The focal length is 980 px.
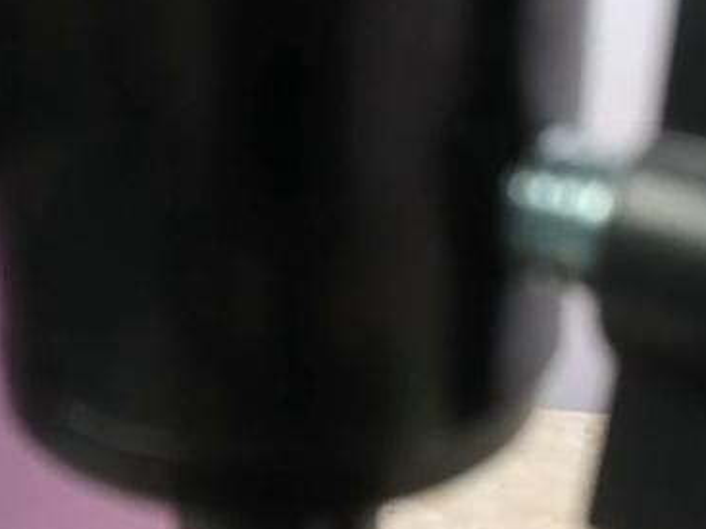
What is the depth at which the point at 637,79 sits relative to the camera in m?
0.582

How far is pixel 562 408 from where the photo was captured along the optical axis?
2.124 feet

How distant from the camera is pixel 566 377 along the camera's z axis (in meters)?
0.643

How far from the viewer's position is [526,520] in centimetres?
48.9
